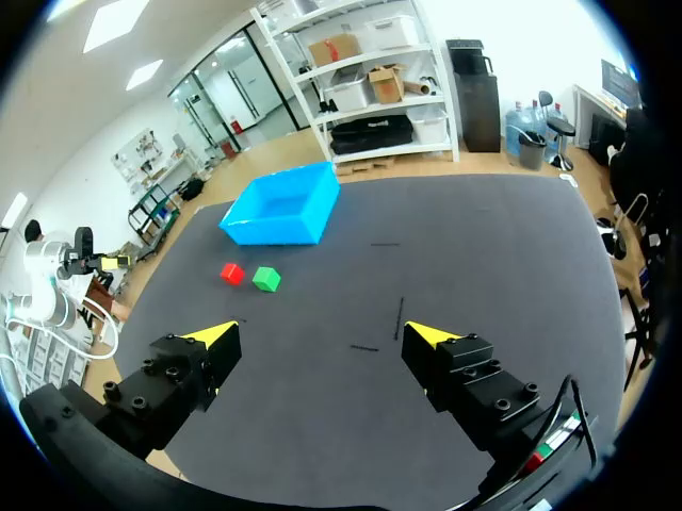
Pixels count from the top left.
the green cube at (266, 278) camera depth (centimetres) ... 36
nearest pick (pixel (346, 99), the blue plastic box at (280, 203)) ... blue plastic box at (280, 203)
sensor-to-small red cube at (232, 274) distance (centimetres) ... 41
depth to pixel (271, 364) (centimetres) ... 28
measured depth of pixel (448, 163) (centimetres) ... 151
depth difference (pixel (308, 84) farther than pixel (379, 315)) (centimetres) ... 233
